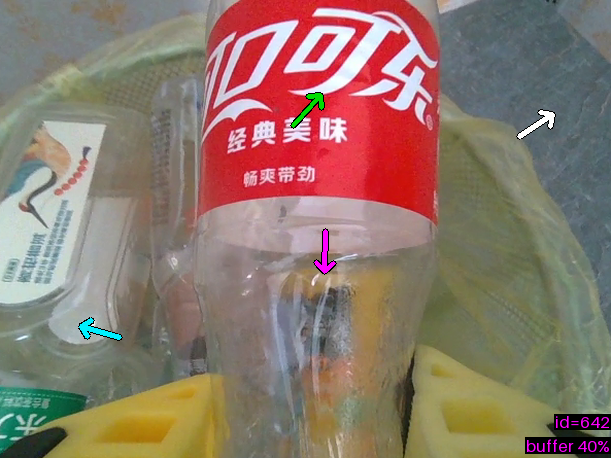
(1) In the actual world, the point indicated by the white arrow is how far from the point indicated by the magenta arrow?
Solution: 57.6 centimetres.
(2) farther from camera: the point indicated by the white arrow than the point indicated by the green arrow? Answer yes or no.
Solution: Yes.
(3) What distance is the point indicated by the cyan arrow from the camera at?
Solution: 13.8 centimetres.
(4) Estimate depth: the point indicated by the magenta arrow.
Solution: 7.1 centimetres.
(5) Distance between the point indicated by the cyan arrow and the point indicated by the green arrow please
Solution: 11.7 centimetres.
